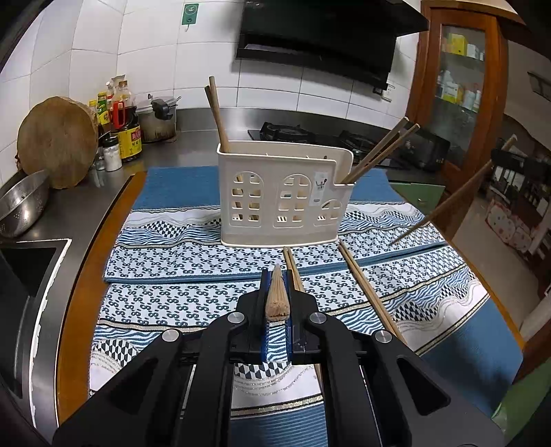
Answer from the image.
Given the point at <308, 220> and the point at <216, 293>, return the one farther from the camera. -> the point at <308, 220>
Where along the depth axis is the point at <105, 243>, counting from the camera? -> around 28 centimeters
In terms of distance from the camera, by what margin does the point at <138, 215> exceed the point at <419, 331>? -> around 12 centimeters
